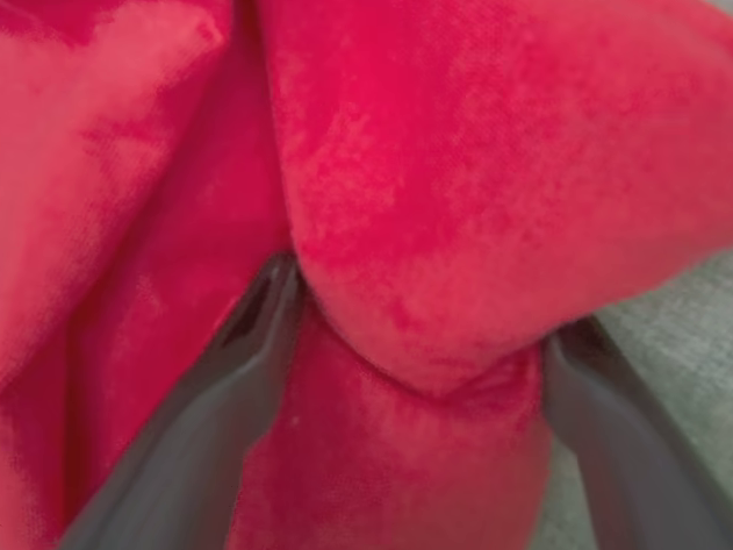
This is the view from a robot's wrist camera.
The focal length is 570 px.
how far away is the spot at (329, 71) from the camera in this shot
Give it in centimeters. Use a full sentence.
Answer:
As far as I can tell, the spot at (329, 71) is 8.5 cm from the camera.
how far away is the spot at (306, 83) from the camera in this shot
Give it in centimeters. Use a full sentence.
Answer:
As far as I can tell, the spot at (306, 83) is 8.6 cm from the camera.
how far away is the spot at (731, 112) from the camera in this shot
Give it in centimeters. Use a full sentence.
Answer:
As far as I can tell, the spot at (731, 112) is 6.0 cm from the camera.
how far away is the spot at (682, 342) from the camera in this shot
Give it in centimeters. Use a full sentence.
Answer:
As far as I can tell, the spot at (682, 342) is 7.7 cm from the camera.
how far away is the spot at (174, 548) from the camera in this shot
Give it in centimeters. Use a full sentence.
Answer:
As far as I can tell, the spot at (174, 548) is 6.5 cm from the camera.
